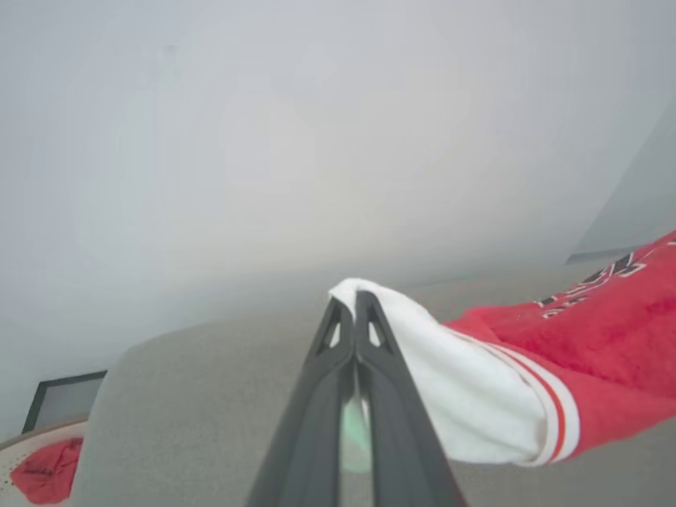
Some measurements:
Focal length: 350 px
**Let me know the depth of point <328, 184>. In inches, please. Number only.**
21.6

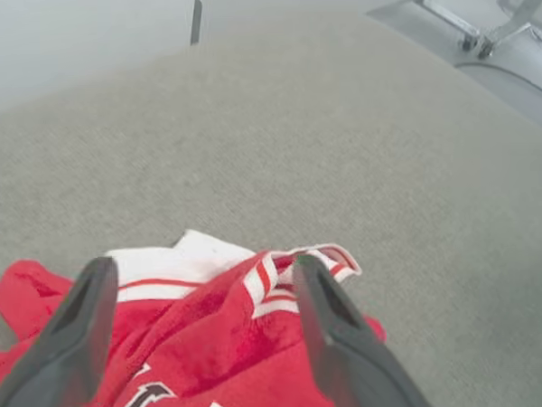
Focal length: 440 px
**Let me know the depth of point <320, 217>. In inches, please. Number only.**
14.1

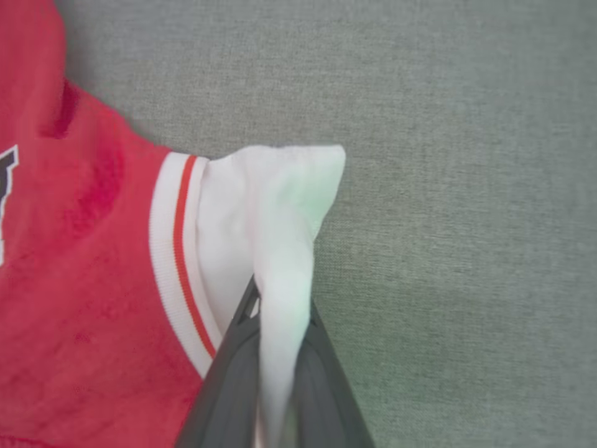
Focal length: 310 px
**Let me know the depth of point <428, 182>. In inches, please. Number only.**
5.8

